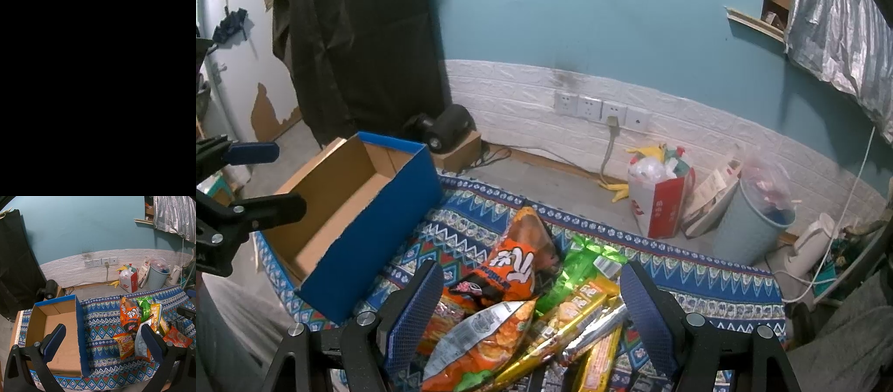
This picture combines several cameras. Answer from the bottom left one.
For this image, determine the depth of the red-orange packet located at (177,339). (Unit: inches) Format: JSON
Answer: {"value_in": 9.0}
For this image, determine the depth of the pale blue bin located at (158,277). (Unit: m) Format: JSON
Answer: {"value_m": 0.792}
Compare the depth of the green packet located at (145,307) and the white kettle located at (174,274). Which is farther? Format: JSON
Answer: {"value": "white kettle"}
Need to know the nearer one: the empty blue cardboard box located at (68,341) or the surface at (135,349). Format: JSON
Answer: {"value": "surface at (135,349)"}
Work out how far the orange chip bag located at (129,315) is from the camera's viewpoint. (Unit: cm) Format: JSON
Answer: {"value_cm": 31.6}
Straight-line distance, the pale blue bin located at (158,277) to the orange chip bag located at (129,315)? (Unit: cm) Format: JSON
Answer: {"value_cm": 73.2}
